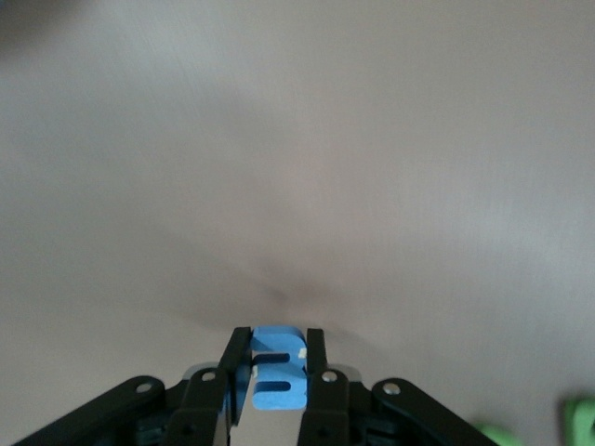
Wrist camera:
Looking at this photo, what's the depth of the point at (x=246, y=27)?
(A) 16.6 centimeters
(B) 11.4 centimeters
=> (A)
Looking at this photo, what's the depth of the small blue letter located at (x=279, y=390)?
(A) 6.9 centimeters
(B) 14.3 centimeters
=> (B)
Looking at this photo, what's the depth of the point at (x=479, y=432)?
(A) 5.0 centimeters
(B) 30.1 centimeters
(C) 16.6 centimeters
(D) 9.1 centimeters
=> (D)
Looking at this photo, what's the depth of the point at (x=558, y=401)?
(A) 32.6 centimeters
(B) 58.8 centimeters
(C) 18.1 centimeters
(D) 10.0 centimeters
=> (C)
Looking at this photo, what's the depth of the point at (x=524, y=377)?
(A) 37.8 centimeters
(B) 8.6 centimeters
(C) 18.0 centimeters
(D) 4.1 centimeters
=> (C)
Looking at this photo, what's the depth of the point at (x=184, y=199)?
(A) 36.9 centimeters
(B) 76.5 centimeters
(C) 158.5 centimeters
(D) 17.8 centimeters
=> (D)
